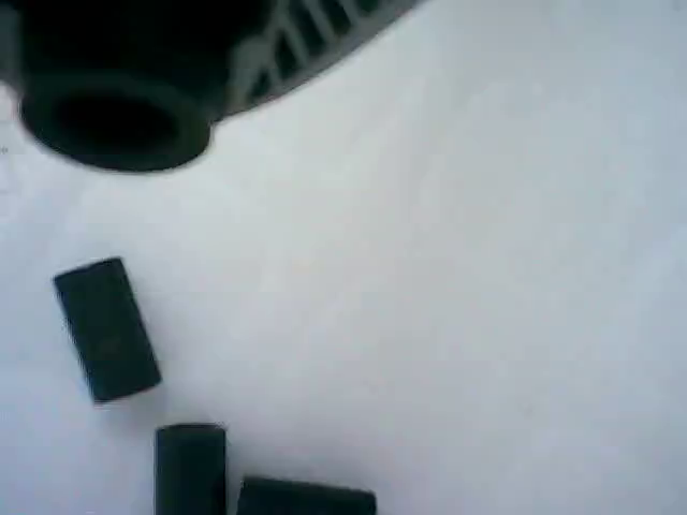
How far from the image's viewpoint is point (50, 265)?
0.899ft

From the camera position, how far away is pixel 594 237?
0.30 m

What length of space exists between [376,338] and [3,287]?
0.698 feet

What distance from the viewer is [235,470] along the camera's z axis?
27.7 cm

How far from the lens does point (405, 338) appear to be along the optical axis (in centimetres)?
29.0

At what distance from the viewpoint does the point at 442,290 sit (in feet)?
0.96

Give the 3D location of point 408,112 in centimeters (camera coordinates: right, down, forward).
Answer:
(3.2, -8.8, 29.2)

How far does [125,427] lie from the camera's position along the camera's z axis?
0.902ft

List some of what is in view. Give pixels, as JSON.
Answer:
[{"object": "black sleeve", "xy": [112, 112]}]

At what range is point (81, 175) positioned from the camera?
27.6 centimetres

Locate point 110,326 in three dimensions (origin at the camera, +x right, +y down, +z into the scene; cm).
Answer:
(-13.3, 3.7, 26.4)

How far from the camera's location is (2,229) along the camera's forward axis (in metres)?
0.27

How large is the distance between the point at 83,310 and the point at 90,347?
2.0cm

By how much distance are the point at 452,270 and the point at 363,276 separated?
5.4cm
